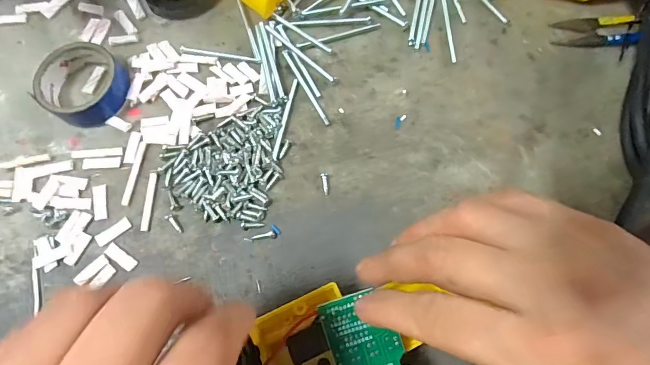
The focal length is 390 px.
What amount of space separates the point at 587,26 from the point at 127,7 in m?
0.330

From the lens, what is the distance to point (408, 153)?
251 millimetres

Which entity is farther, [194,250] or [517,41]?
[517,41]

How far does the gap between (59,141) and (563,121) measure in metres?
0.335

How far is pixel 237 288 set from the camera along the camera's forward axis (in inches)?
8.86

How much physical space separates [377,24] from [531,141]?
0.432ft

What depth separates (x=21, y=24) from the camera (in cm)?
27.7

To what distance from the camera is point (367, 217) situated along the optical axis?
0.780 ft

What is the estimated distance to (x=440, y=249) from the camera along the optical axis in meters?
0.146

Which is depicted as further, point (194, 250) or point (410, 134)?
point (410, 134)

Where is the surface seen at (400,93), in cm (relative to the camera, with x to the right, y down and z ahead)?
(5.2, -6.1, 26.2)

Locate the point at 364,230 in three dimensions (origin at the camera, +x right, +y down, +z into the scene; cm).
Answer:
(2.4, 2.9, 23.5)

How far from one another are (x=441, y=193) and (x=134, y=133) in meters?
0.201

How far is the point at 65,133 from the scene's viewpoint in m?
0.255

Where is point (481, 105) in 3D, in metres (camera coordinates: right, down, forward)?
(0.105, -0.052, 0.259)

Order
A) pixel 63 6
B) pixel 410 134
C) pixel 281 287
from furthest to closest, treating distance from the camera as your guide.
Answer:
pixel 63 6, pixel 410 134, pixel 281 287

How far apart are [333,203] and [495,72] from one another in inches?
5.70

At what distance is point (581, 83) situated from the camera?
26.5 centimetres

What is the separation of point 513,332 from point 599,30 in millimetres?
259

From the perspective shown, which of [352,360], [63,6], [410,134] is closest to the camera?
[352,360]

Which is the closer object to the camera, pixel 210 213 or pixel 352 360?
pixel 352 360

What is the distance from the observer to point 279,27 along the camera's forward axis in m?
0.272

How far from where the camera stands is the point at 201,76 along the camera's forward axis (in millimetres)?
264
